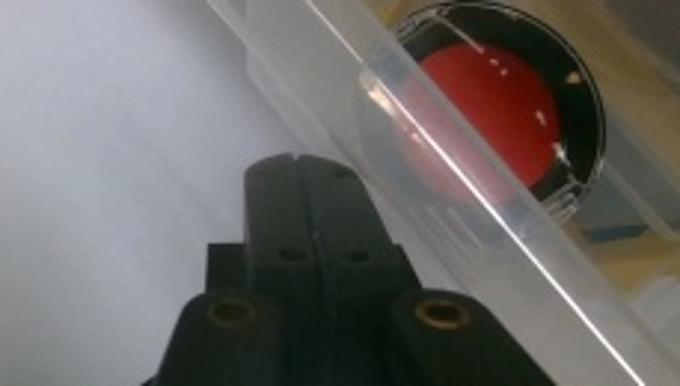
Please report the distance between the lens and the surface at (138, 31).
28.4cm
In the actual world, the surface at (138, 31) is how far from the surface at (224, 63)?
4.3cm
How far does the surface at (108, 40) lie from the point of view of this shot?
28.1cm
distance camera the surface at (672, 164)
19.0cm
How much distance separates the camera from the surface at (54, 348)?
25.8cm
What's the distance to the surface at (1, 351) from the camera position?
25.4cm
